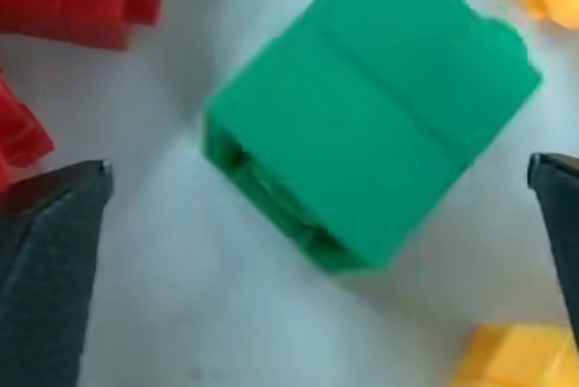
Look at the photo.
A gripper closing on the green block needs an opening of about 5 cm.
